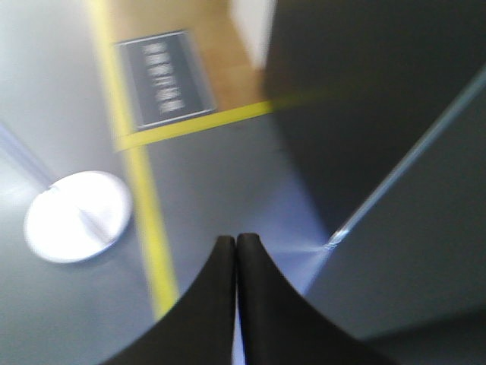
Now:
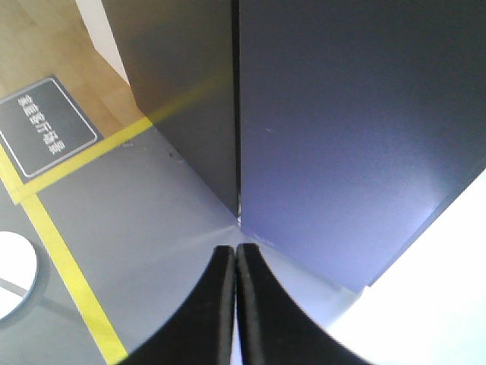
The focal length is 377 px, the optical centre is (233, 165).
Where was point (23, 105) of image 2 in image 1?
[151, 52]
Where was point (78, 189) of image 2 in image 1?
[182, 155]
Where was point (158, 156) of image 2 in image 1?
[266, 148]
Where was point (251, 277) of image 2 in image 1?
on the gripper
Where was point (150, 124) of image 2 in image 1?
[270, 109]
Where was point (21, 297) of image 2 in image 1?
[104, 245]
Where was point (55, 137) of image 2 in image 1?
[175, 95]
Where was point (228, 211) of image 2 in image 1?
[324, 229]
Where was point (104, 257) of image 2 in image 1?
[189, 232]
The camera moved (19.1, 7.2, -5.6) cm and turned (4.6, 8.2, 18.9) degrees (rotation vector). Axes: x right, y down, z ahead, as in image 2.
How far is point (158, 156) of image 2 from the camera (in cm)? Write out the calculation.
Match in image 1: (266, 148)
Lens distortion: small
Without the rotation = (266, 148) rotated by (-4.6, -8.2, -18.9) degrees = (211, 177)
Parallax in x = 211 - 158 = 53 px
Pixels from centre = 211 - 233 = -22 px
Depth = (focal length × move right - pixels from centre × move ahead) / parallax = (377 × 19.1 - (-22) × (-5.6)) / 53 = (7200.7 - 123.2) / 53 = 7077.5 / 53 = 133.5 cm
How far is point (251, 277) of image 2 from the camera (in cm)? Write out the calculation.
Match in image 1: it moves with the camera, so can't triangulate
Depth ≈ 9.0 cm
